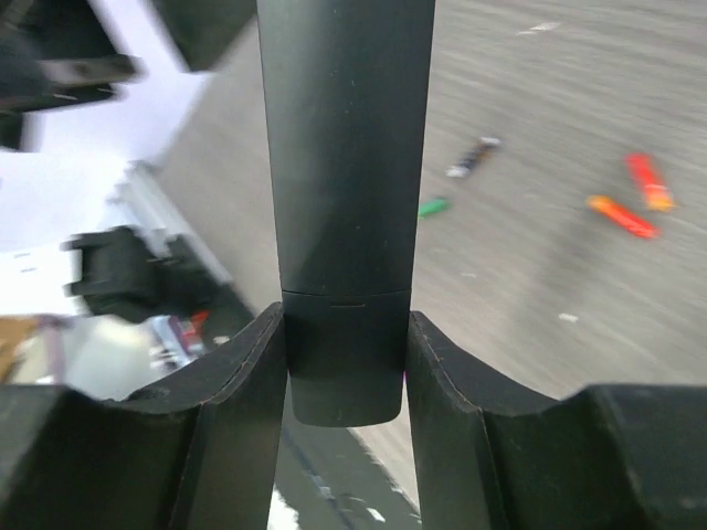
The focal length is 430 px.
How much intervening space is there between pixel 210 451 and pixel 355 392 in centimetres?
7.6

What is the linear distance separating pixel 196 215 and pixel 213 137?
11.0cm

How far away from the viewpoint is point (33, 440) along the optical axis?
0.035m

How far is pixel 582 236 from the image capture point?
0.308m

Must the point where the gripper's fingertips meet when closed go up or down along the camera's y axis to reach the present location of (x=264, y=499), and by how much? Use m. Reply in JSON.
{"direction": "down", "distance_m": 0.041}

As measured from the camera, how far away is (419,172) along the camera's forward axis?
0.360 feet

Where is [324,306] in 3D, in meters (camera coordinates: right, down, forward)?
(-0.009, 0.012, 0.123)

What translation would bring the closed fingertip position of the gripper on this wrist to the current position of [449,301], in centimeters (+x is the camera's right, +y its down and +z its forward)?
(8.0, 1.3, 20.6)

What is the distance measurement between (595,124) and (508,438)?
33.4 centimetres

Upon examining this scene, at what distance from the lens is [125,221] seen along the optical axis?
2.214ft

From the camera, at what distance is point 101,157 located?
662 mm

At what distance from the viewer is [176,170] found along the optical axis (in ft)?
2.058

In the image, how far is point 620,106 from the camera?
30.9 cm

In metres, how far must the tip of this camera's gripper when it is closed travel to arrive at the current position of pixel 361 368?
0.021

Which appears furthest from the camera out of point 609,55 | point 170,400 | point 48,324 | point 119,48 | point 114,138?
point 48,324

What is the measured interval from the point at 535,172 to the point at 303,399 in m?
0.274

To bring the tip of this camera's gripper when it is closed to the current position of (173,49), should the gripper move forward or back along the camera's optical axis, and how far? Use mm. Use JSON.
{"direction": "forward", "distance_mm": 52}

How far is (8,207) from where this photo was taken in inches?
24.36

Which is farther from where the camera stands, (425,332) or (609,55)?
(609,55)

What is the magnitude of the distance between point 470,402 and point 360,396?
0.075 meters

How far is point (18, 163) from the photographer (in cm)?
59.7

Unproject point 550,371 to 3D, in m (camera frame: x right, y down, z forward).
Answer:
(0.138, 0.075, 0.303)

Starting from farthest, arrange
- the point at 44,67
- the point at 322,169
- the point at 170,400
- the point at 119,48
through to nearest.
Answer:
1. the point at 119,48
2. the point at 44,67
3. the point at 322,169
4. the point at 170,400

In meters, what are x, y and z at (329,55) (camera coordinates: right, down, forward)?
(-0.005, -0.045, 0.092)

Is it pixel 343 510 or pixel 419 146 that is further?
pixel 343 510

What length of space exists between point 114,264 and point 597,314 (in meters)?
0.419

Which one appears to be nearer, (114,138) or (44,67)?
(44,67)
